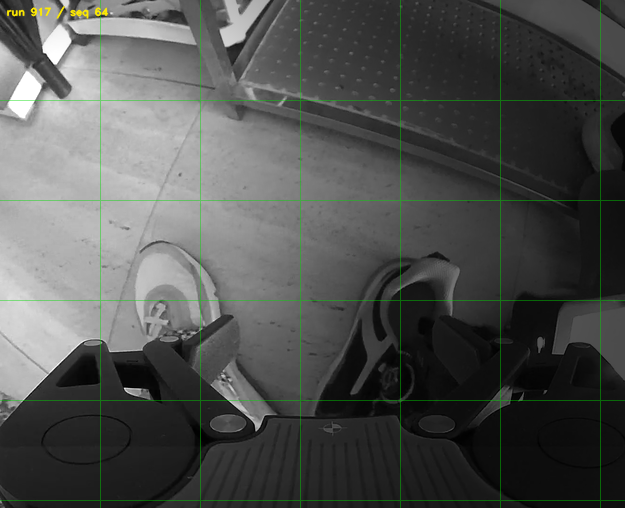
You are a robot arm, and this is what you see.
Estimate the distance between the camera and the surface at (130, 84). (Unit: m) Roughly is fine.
0.44 metres
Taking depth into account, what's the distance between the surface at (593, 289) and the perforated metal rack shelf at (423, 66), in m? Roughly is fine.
0.34 metres
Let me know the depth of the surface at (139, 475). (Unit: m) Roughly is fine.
0.05 metres
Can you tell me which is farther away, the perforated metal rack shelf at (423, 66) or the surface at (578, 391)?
The perforated metal rack shelf at (423, 66)
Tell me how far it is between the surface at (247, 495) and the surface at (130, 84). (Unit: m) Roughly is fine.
0.56 metres
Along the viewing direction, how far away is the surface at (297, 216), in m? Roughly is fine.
0.40 metres
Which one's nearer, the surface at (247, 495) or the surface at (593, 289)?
The surface at (247, 495)
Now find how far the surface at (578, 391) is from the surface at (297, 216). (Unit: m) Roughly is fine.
0.35 metres
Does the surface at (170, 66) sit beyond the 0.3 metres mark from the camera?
Yes
